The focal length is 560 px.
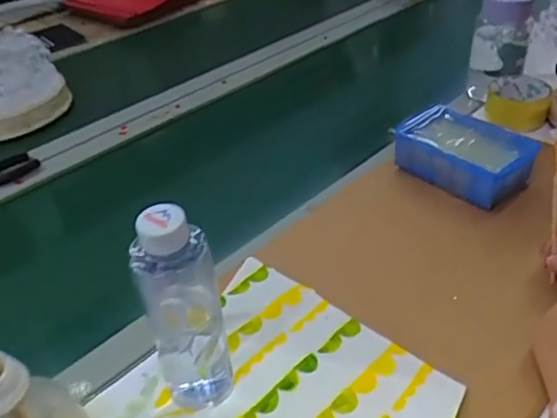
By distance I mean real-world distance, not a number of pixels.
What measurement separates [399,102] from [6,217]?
0.894m

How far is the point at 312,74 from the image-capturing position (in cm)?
104.8

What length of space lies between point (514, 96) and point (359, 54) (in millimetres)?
420

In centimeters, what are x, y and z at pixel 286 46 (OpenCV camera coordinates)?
(1.5, -30.6, 104.7)

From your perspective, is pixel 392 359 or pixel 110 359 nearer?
pixel 392 359

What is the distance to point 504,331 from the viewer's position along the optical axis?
19.71 inches

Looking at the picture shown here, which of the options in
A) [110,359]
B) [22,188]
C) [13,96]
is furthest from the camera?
[13,96]

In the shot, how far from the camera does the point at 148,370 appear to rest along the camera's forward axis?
0.480 meters

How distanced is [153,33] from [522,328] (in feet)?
3.331

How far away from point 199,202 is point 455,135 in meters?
0.458

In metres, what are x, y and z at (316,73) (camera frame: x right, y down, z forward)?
(0.072, -0.255, 1.047)

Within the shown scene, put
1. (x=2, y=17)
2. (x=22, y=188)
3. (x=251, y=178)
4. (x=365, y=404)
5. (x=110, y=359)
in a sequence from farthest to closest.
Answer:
(x=2, y=17)
(x=251, y=178)
(x=22, y=188)
(x=110, y=359)
(x=365, y=404)

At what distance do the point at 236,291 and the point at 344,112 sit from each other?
68.5cm

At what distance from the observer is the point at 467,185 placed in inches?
24.46

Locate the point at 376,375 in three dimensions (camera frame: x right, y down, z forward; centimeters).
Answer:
(7.9, 13.6, 45.2)

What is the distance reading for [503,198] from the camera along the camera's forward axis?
24.82 inches

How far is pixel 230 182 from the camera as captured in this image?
97.2 cm

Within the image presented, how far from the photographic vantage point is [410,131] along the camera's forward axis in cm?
66.7

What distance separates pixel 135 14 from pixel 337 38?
402 mm

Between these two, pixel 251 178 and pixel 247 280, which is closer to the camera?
pixel 247 280

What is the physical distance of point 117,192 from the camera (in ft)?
2.623

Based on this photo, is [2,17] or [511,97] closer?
[511,97]

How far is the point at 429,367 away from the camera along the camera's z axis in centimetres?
45.7
